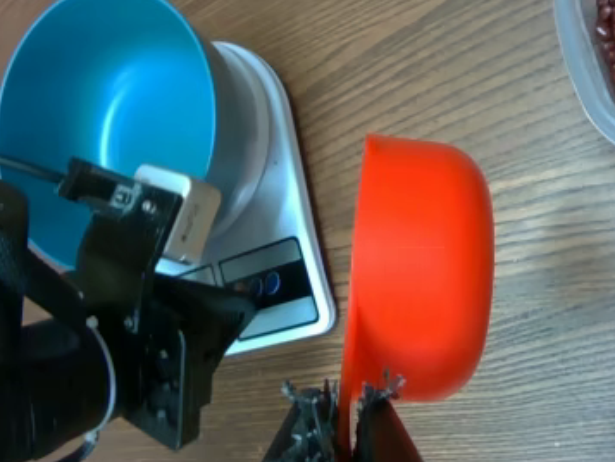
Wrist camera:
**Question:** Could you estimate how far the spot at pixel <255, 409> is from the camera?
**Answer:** 39.1 cm.

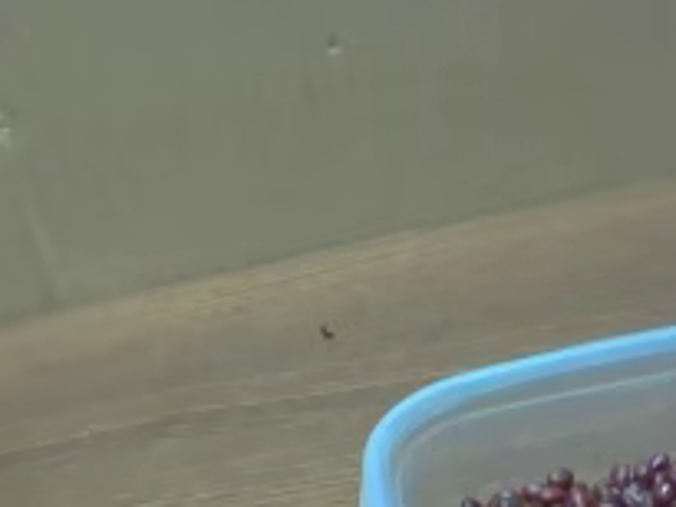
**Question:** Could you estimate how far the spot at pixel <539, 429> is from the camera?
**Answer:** 34.1 cm.

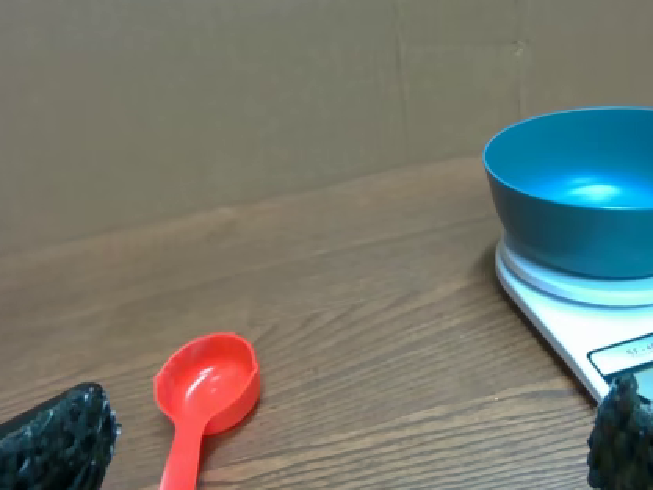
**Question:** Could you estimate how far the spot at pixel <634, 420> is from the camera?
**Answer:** 8.1 cm.

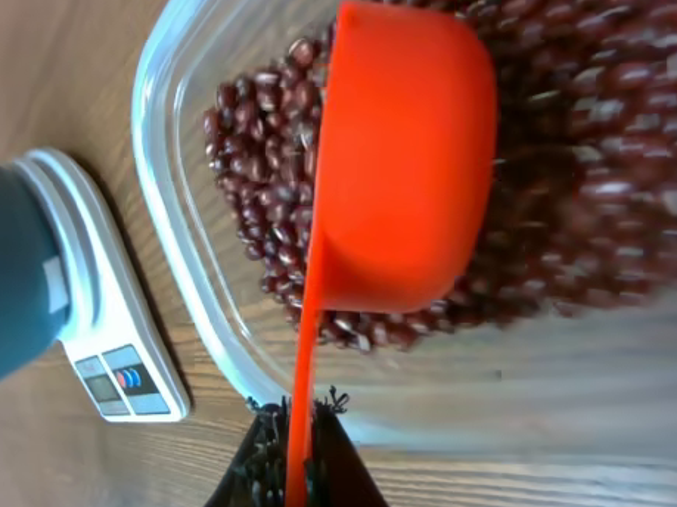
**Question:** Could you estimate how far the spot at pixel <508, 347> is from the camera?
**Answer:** 16.6 cm.

